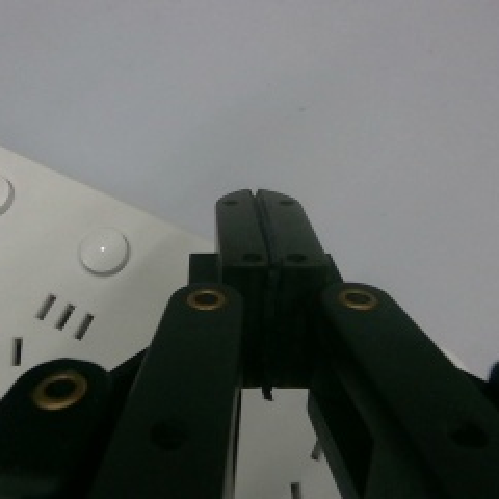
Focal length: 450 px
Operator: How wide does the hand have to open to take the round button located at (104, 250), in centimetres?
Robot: 1.5
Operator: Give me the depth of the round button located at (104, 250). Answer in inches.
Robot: 5.4
